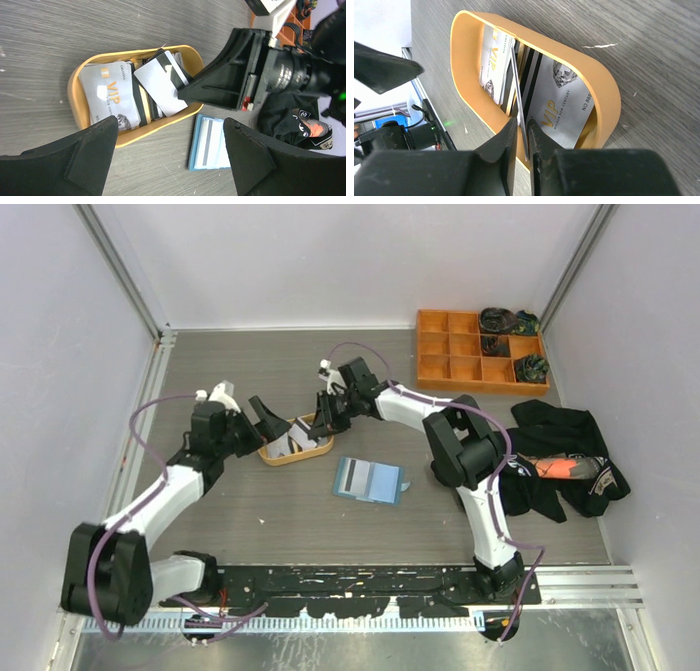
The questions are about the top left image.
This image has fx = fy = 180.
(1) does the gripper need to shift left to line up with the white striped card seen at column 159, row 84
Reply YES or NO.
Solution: YES.
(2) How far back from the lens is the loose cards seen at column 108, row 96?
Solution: 21 cm.
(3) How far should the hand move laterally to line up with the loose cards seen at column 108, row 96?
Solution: Left 8 cm.
